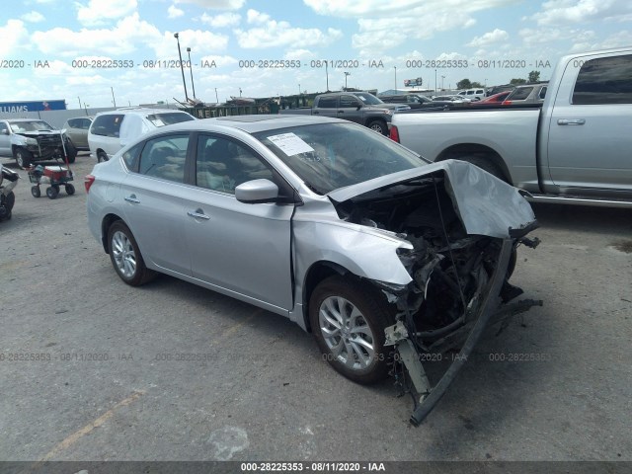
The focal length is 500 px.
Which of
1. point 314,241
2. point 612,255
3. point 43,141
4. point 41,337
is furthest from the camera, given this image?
point 43,141

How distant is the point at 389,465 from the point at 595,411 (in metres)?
1.28

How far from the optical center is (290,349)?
3.88 metres

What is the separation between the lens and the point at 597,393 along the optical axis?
121 inches

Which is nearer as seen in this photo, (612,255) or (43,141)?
(612,255)

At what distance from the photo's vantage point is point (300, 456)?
9.02 feet

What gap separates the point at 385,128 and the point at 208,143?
1442cm

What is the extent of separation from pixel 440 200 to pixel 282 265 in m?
1.29

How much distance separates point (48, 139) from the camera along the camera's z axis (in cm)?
1684

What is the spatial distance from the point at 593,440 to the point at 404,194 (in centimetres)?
193

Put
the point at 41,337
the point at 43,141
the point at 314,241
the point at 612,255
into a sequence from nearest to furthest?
the point at 314,241, the point at 41,337, the point at 612,255, the point at 43,141

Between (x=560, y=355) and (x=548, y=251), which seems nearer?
(x=560, y=355)

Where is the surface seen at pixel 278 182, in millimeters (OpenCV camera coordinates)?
(-269, -399, 3645)

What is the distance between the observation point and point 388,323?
302 centimetres

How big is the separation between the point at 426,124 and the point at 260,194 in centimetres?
429

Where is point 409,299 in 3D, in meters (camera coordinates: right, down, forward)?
(0.56, 0.38, 3.01)

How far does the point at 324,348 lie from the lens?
349 cm

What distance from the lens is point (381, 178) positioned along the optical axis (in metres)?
3.50

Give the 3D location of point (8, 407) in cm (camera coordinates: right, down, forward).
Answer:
(-207, 115, 338)

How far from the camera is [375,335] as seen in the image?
3.05 meters

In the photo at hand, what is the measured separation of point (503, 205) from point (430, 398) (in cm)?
167

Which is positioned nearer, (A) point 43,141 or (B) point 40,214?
(B) point 40,214

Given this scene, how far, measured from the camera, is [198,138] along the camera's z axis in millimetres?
4355
